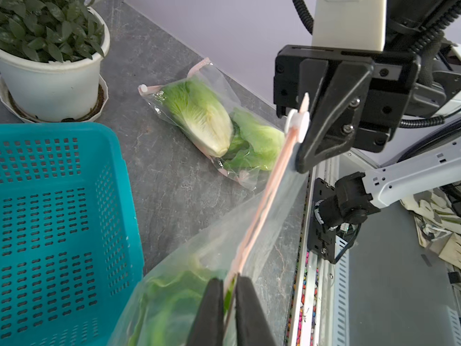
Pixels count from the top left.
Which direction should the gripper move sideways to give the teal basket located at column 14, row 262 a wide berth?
right
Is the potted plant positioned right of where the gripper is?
no
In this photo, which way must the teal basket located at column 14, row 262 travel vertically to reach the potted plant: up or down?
up
